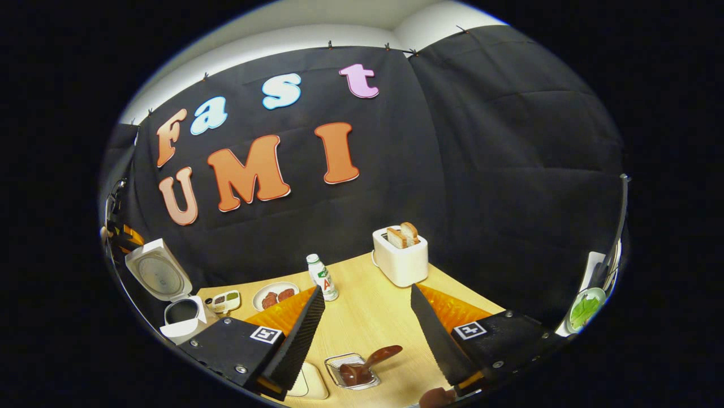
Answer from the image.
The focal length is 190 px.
The point at column 371, row 260 is at a depth of 28.7 inches.
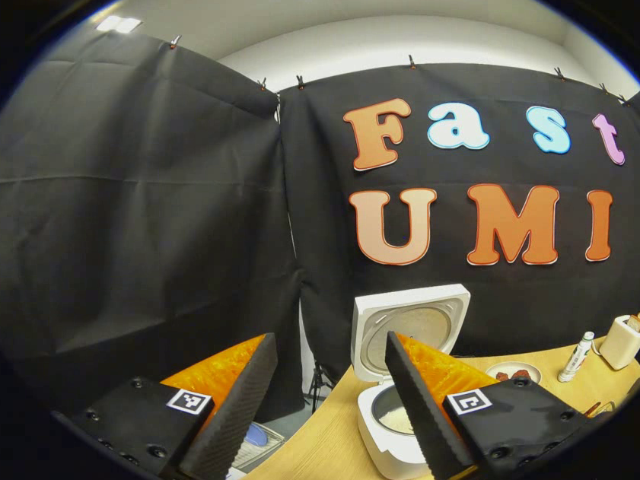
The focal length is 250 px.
The point at column 523, row 319 is at a depth of 21.9 inches.
